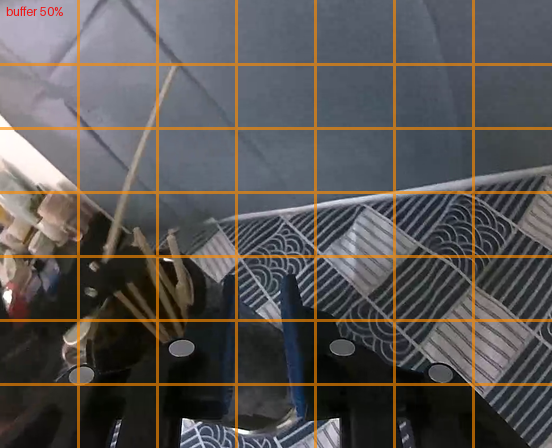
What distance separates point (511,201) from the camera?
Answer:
10.5 inches
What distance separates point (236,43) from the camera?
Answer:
9.3 inches
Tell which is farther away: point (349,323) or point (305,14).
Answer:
Point (349,323)
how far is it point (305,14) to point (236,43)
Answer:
2.5 inches
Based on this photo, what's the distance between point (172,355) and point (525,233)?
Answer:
12.3 inches
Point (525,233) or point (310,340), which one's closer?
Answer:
Point (310,340)
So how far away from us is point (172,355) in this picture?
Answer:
3.0 inches
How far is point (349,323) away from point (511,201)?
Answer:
8.0 inches
